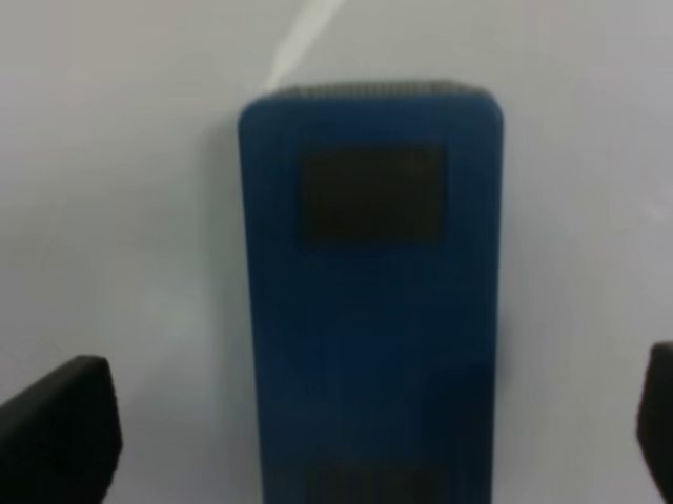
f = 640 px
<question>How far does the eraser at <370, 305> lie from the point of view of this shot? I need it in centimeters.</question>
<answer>About 13 cm.</answer>
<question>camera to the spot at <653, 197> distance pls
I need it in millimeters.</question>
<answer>144 mm from the camera.</answer>
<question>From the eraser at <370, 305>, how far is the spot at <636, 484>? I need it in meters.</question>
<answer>I'd say 0.09 m.</answer>
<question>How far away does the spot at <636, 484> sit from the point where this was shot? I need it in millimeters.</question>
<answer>Around 158 mm.</answer>
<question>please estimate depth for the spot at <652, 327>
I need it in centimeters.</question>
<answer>Somewhere near 15 cm.</answer>
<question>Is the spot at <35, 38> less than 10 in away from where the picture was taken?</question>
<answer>yes</answer>
